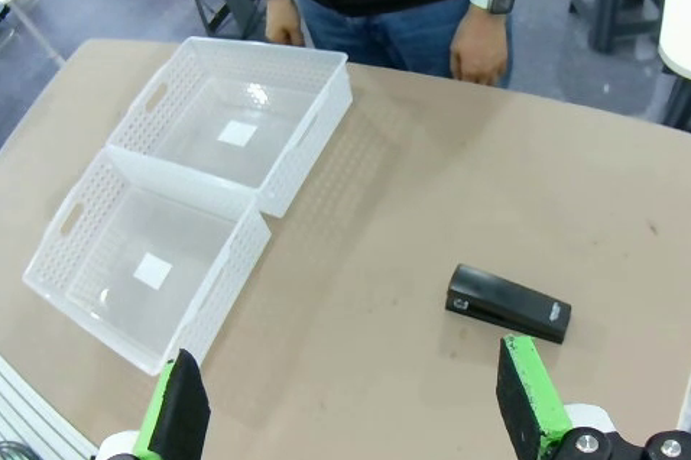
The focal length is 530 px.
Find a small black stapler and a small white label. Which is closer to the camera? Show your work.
Small black stapler: pixel (480, 294), depth ≈ 45.7 cm
Small white label: pixel (152, 271), depth ≈ 59.9 cm
Compare the depths: 45.7 < 59.9
Closer: small black stapler
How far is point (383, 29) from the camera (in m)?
0.807
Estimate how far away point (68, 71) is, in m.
0.900
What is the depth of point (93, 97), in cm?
82.2
